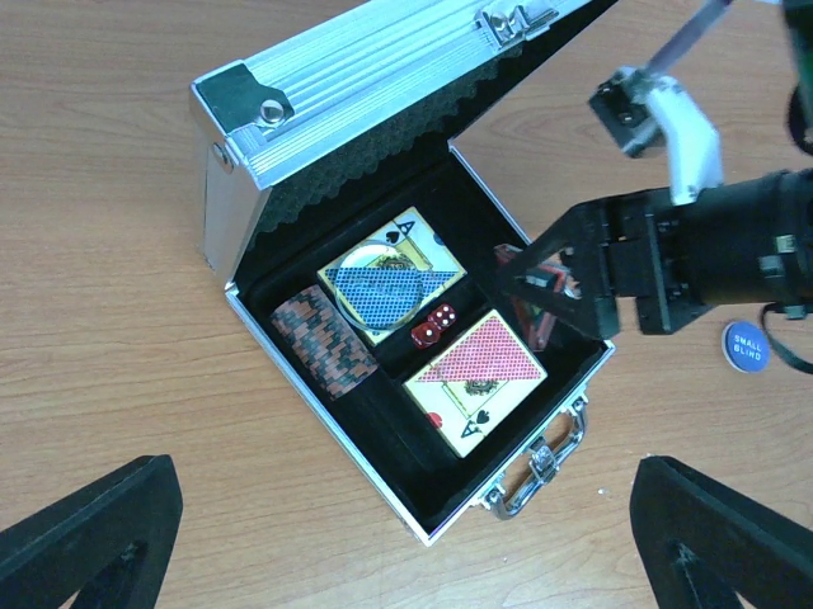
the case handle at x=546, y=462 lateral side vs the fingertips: right
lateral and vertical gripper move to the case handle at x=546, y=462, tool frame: right by 0.103m; down by 0.182m
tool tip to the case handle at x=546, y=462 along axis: 0.207m
